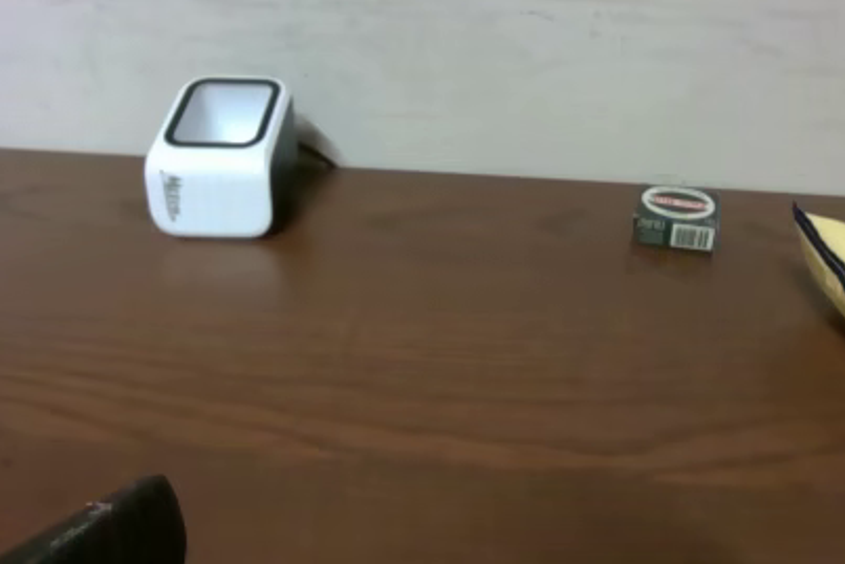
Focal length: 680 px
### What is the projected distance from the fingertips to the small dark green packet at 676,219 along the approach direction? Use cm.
I'd say 41.0 centimeters.

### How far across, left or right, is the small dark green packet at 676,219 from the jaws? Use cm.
Should be 11.8 centimeters right.

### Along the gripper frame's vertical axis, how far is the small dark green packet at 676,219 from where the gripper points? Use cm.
The gripper should go 9.8 centimeters down.

